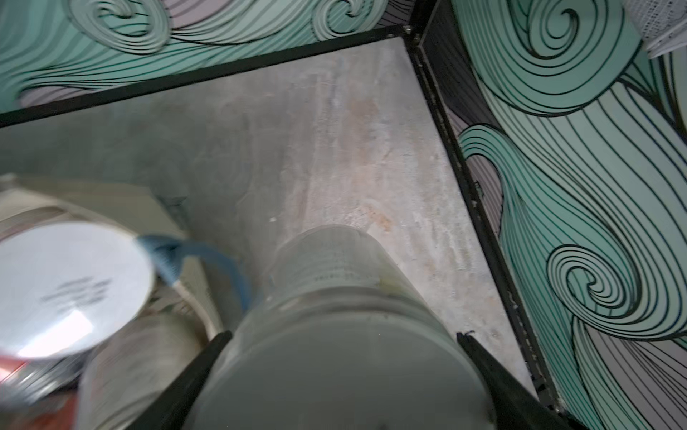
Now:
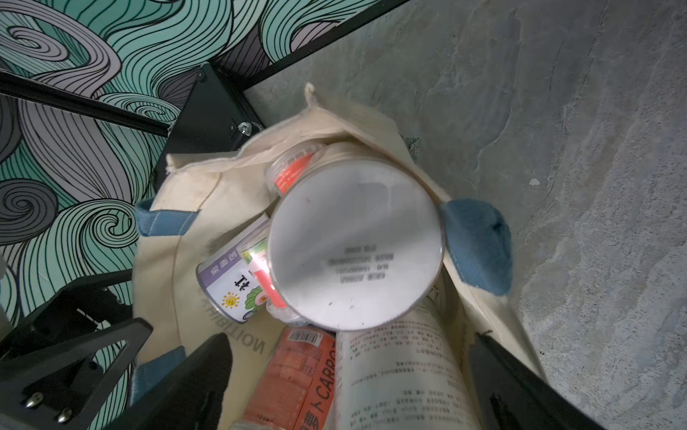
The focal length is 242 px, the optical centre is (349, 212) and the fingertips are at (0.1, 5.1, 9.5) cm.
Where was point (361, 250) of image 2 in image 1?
[77, 282]
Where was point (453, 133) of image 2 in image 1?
[216, 192]
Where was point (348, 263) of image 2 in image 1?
[63, 296]
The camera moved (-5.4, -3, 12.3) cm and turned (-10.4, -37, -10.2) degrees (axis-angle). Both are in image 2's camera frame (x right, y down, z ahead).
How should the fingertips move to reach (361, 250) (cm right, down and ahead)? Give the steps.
In image 1: (77, 282)
Lens distortion: small
Without the rotation = (77, 282) rotated by (10.4, 37, 10.2) degrees = (300, 199)
Shift in x = 300 − 361 = -61 px
Pixels from centre = 300 − 349 = -49 px
Depth = (focal length × move right − pixels from centre × move ahead) / shift = (242 × (-5.4) − (-49) × 12.3) / (-61) = (-1306.8 − (-602.7)) / (-61) = -704.1 / (-61) = 11.5 cm
Right of the camera = (x − centre x) × depth / focal length = (361 − 349) × 11.5 / 242 = 0.6 cm
Down from the camera = (y − centre y) × depth / focal length = (250 − 212) × 11.5 / 242 = 1.8 cm
From the fingertips = (right, down, depth) − fingertips = (0.6, 1.8, 11.5) − (0.1, 5.1, 9.5) = (0.5, -3.3, 2.0) cm
Would closing now pinch that exact spot? no
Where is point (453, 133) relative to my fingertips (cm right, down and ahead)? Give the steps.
In image 1: (216, 192)
Lens distortion: small
Without the rotation = (216, 192) rotated by (10.4, 37, 10.2) degrees = (391, 142)
Shift in x = 391 − 453 = -62 px
Pixels from centre = 391 − 349 = 42 px
Depth = (focal length × move right − pixels from centre × move ahead) / shift = (242 × (-5.4) − 42 × 12.3) / (-62) = (-1306.8 − 516.6) / (-62) = -1823.4 / (-62) = 29.4 cm
Right of the camera ≈ 12.7 cm
Down from the camera ≈ -9.0 cm
From the fingertips = (right, down, depth) − fingertips = (12.7, -9.0, 29.4) − (0.1, 5.1, 9.5) = (12.6, -14.1, 19.9) cm
Would closing now pinch that exact spot? no
